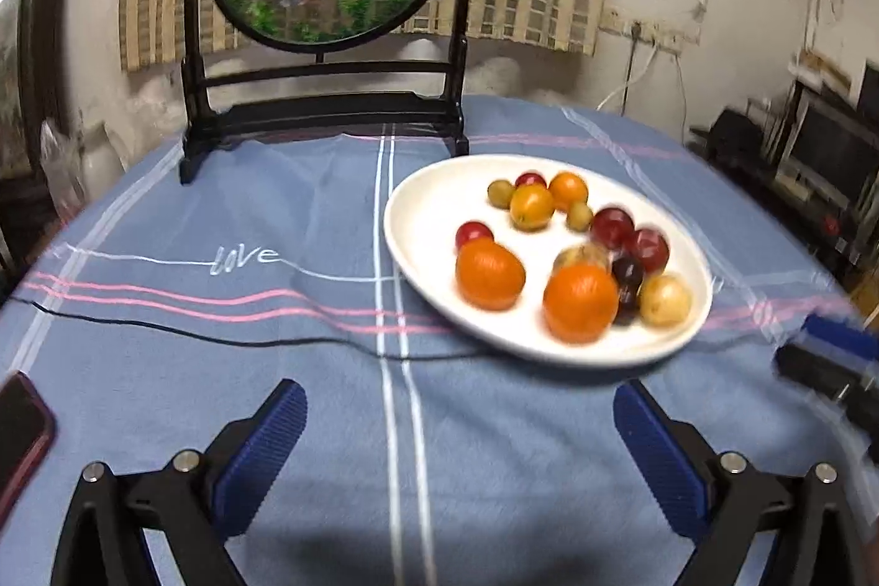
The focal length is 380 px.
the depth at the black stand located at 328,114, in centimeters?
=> The depth is 43cm.
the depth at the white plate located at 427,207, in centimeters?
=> The depth is 31cm.
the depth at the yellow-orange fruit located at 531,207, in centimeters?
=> The depth is 30cm.
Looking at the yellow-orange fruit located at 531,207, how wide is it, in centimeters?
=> Approximately 4cm.
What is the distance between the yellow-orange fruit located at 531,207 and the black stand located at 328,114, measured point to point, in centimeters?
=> Straight line: 30cm.
